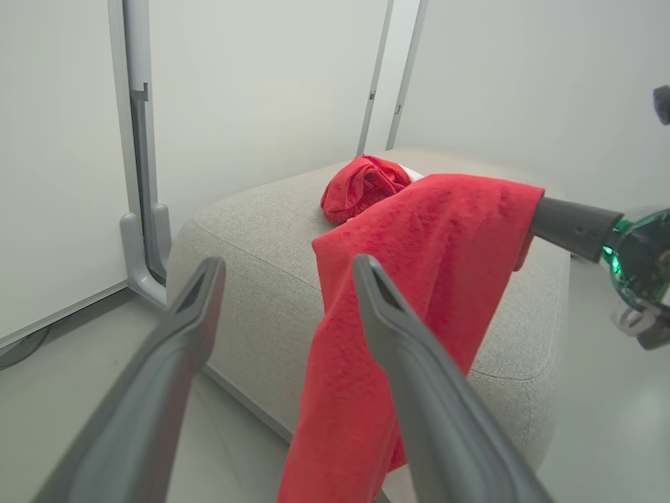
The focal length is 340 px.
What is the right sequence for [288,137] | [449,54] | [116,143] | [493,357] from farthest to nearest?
[449,54]
[288,137]
[116,143]
[493,357]

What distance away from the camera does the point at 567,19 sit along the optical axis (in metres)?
1.014

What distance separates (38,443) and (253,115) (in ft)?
2.725

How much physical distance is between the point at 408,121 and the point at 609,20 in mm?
643

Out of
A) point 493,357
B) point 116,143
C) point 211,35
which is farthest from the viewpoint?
point 211,35

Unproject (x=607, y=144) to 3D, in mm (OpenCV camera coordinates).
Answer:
(820, -322, 1075)

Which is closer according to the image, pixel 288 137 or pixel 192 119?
pixel 192 119

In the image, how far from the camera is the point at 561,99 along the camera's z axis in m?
1.093

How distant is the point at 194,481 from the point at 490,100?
1.342m

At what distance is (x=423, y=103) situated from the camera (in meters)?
1.321

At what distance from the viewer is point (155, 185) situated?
719 mm

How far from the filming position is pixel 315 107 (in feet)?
3.677

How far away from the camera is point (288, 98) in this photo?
38.85 inches

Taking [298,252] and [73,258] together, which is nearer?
[298,252]

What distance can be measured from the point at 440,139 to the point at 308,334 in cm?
115.7

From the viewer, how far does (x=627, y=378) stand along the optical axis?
33.00 inches

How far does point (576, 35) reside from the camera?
1018mm

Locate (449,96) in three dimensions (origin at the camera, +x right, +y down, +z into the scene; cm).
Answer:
(41.4, -56.5, 126.3)

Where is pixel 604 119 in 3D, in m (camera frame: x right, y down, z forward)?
(0.800, -0.395, 1.056)

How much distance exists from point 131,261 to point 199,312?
78.5 centimetres

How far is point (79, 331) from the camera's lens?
693 mm

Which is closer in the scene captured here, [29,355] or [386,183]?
[386,183]

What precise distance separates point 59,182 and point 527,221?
693 mm
